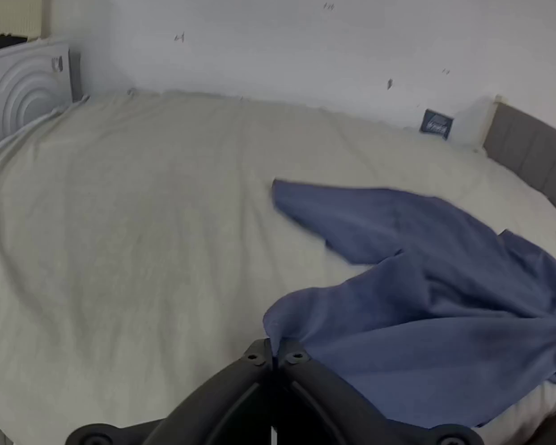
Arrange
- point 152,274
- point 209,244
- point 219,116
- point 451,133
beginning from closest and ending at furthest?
point 152,274, point 209,244, point 219,116, point 451,133

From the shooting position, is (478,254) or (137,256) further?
(478,254)

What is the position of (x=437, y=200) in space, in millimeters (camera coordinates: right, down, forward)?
(289, -41, 405)

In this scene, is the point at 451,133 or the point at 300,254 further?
the point at 451,133

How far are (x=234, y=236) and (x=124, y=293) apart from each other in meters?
0.140

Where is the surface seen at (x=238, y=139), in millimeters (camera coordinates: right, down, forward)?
(-86, -185, 540)

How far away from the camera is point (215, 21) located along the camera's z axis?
877mm

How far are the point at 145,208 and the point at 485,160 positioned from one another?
1237mm

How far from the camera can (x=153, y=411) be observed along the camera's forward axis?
5.46 inches

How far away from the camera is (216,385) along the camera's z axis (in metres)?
0.070

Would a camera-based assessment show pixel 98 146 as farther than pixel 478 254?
Yes

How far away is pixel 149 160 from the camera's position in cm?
41.8

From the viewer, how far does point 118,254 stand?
24.8 centimetres

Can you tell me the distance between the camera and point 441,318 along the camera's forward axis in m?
0.203

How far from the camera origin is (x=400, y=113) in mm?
1077

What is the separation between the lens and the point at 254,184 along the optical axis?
394mm

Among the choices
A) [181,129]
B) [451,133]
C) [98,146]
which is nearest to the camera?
[98,146]

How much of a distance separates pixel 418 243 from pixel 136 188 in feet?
1.361

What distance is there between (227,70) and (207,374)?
118.4cm

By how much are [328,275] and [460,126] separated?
132.9 cm

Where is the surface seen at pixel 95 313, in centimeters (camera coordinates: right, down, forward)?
(-17.0, 8.5, 18.9)

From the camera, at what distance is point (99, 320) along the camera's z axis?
185 mm

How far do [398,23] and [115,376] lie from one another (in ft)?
4.524
